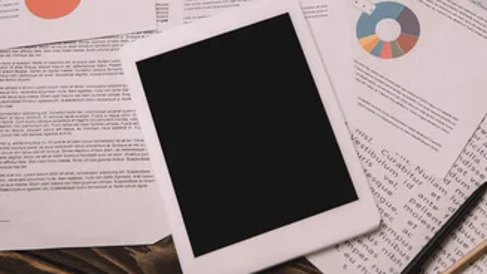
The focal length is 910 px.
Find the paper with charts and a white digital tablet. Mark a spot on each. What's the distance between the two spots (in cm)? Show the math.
Paper with charts: at (440, 17), depth ≈ 84.0 cm
White digital tablet: at (246, 140), depth ≈ 81.2 cm
Offset in the image plane ≈ 20.6 cm
Depth offset = 84.0 − 81.2 = 2.8 cm
Distance = √(offset in the image plane² + depth offset²) = √(20.6² + 2.8²) = 20.8 cm
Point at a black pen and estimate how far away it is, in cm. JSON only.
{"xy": [429, 249], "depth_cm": 79.0}
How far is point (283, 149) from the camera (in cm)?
81.0
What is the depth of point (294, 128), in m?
0.81
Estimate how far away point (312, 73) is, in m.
0.83
